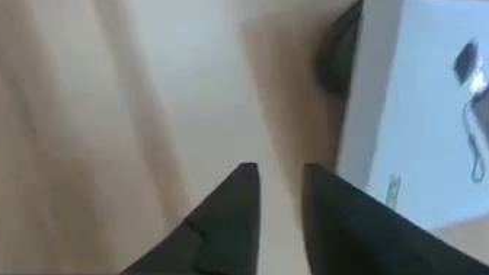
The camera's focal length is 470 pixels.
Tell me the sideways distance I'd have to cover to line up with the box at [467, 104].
right: 66 mm
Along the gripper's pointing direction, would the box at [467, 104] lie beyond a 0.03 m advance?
yep
